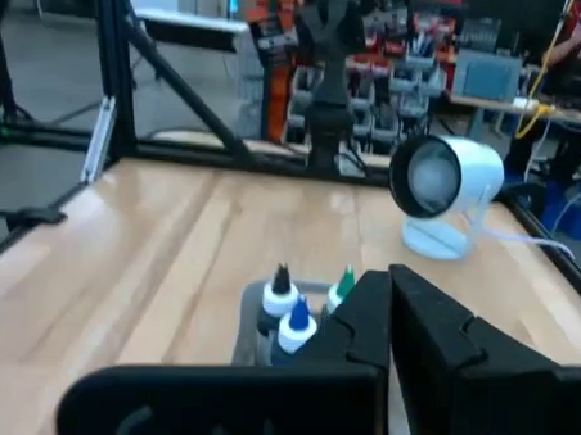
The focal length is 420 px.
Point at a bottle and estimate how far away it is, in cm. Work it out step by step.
Location: (298, 324)
Endpoints: (271, 357), (310, 312)
Size in the image = √((310 - 271)² + (357 - 312)²) = 60 px
Physical size ≈ 4.1 cm
Depth = focal length × physical size / size in the image = 420 × 4.1 / 60 = 28.7 cm
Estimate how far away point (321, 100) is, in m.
0.72
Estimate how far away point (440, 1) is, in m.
2.08
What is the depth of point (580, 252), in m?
2.47
